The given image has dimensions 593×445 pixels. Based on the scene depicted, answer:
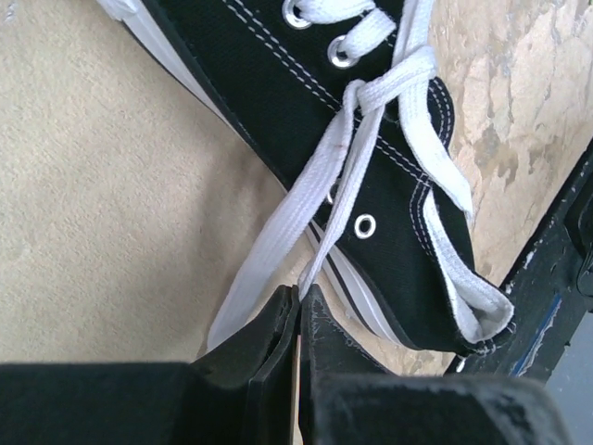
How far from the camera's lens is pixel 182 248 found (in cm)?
13.8

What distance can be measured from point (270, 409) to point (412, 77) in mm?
94

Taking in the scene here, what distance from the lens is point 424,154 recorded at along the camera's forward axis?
0.406 ft

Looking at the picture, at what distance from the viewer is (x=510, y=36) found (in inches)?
8.32

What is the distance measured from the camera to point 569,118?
0.859ft

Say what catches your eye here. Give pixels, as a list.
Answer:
- white lace [347, 193]

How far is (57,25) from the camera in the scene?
10.9 centimetres

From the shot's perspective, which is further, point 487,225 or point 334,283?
point 487,225

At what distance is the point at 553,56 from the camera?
237 millimetres

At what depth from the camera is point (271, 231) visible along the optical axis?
4.89 inches

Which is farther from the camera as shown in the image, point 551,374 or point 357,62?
point 551,374

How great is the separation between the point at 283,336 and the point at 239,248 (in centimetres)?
6.1

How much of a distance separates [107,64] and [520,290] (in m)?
0.268

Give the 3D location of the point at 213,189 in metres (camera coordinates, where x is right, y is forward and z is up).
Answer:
(-0.028, 0.140, 0.011)

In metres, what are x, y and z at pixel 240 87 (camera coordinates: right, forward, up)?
(-0.015, 0.107, 0.036)

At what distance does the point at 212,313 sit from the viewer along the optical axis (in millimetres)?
148

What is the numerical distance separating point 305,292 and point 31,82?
9.6cm

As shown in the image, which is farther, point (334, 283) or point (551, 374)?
point (551, 374)
